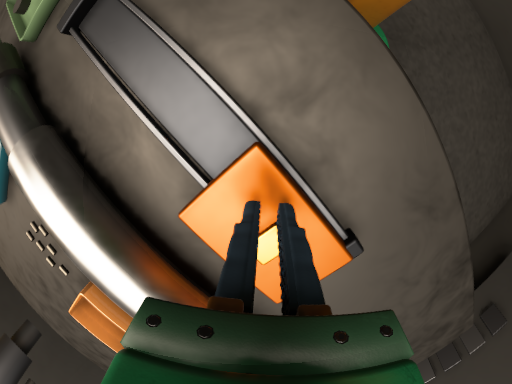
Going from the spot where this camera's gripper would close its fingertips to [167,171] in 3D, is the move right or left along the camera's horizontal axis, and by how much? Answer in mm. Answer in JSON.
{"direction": "left", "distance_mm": 95}

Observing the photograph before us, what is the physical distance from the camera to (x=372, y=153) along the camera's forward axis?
17.9 cm

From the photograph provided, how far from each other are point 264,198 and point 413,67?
1217 mm

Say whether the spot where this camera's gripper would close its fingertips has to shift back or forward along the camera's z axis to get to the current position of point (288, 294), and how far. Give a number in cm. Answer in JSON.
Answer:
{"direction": "back", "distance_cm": 8.9}

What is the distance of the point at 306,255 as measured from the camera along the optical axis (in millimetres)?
102

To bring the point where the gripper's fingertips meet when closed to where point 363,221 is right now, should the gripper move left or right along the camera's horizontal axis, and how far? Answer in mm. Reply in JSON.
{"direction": "right", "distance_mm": 99}

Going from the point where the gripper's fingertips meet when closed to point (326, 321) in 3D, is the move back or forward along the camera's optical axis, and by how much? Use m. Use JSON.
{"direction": "back", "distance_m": 0.113}

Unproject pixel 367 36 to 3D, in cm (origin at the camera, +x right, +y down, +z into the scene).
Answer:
(9.8, -13.7, 14.2)

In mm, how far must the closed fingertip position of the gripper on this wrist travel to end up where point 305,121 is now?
81

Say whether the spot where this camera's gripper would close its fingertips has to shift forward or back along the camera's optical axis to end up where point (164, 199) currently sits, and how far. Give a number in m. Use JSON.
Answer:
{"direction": "forward", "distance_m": 0.044}

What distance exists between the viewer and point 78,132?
0.19 m

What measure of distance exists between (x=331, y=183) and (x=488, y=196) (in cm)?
185.3

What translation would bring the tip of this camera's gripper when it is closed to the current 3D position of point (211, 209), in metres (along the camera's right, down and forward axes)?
(-0.046, -0.001, 0.009)

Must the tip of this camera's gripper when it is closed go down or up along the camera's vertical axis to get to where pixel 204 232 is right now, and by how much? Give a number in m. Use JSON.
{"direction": "down", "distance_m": 0.020}

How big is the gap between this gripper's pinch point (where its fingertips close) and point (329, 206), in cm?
6.8

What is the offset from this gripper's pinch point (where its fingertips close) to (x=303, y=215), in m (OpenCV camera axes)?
(0.028, 0.004, 0.005)

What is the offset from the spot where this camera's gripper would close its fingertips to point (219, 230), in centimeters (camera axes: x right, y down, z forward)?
(-4.1, 1.8, 1.6)

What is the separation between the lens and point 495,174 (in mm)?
921

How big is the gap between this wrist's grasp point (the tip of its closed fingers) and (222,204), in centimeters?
3.8

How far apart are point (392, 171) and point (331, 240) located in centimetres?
9.0
